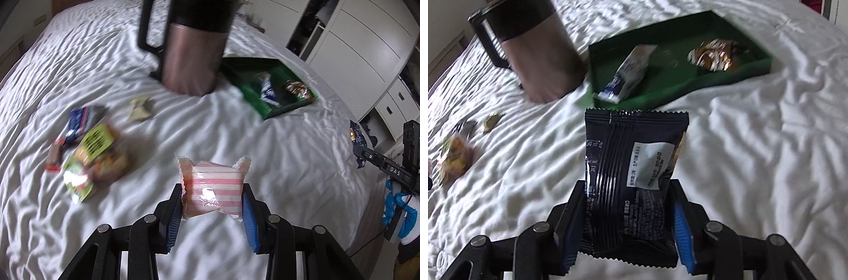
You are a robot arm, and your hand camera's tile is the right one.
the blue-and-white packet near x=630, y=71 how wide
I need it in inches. 1.6 in
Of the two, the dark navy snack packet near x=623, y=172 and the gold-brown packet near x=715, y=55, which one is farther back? the gold-brown packet
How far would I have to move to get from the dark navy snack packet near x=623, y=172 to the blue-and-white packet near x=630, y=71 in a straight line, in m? 0.255 m
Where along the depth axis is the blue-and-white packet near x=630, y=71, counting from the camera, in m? 0.335 m
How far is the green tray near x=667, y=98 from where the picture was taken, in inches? 12.2 in
